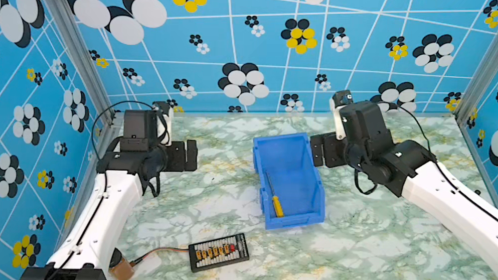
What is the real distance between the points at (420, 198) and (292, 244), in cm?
45.7
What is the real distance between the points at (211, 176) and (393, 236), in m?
0.52
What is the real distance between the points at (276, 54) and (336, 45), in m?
0.18
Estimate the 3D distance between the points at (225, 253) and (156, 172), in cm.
34.9
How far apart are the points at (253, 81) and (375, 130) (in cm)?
62.9
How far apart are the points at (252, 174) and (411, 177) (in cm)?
58.4
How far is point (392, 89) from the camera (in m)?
1.19
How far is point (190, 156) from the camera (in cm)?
78.9
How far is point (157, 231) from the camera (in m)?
0.97
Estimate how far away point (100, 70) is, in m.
1.11
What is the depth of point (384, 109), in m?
1.25
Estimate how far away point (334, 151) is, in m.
0.73
